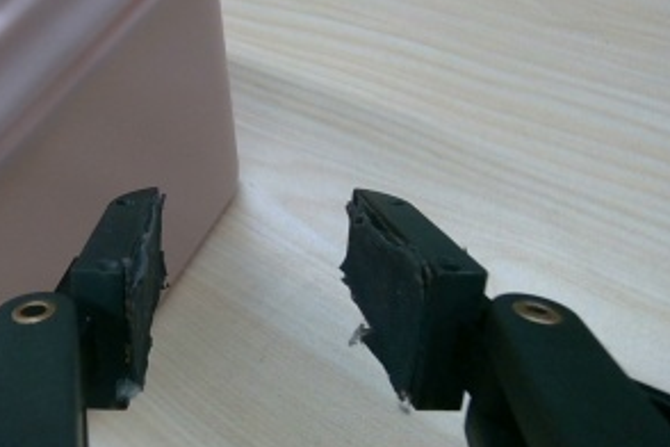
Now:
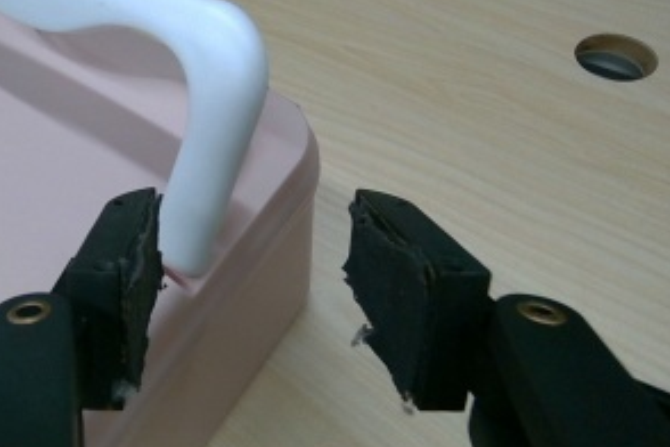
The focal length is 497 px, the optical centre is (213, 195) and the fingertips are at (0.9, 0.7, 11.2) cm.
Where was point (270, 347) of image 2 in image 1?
[192, 251]
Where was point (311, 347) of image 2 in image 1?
[244, 250]
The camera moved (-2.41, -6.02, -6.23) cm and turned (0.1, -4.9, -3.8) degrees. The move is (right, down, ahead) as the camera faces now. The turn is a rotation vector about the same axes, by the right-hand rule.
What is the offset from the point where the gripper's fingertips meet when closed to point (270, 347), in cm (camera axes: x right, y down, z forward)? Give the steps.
In image 1: (192, 251)
Lens distortion: small
Corrected for the turn = (192, 251) rotated by (-0.1, 4.9, 3.8) degrees = (231, 252)
Shift in y = 252 - 347 = -95 px
Pixels from centre = 252 - 195 = 57 px
Depth = (focal length * move down - pixels from centre * move ahead) / shift = (497 * (-6.02) - 57 * (-6.23)) / (-95) = (-2991.94 - (-355.11)) / (-95) = -2636.83 / (-95) = 27.8 cm
Right of the camera = (x - centre x) * depth / focal length = (270 - 213) * 27.8 / 497 = 3.2 cm
Down from the camera = (y - centre y) * depth / focal length = (347 - 195) * 27.8 / 497 = 8.5 cm
From the fingertips = (right, down, depth) - fingertips = (3.2, 8.5, 27.8) - (0.9, 0.7, 11.2) = (2.3, 7.8, 16.6) cm
Would closing now pinch that exact spot? no
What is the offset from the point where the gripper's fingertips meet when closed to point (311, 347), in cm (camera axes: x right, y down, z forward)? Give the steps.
In image 1: (244, 250)
Lens distortion: small
Corrected for the turn = (244, 250) rotated by (-0.1, 4.9, 3.8) degrees = (283, 255)
Shift in y = 255 - 347 = -92 px
Pixels from centre = 255 - 195 = 60 px
Depth = (focal length * move down - pixels from centre * move ahead) / shift = (497 * (-6.02) - 60 * (-6.23)) / (-92) = (-2991.94 - (-373.8)) / (-92) = -2618.14 / (-92) = 28.5 cm
Right of the camera = (x - centre x) * depth / focal length = (311 - 213) * 28.5 / 497 = 5.6 cm
Down from the camera = (y - centre y) * depth / focal length = (347 - 195) * 28.5 / 497 = 8.7 cm
From the fingertips = (right, down, depth) - fingertips = (5.6, 8.7, 28.5) - (0.9, 0.7, 11.2) = (4.7, 8.0, 17.3) cm
Would closing now pinch that exact spot? no
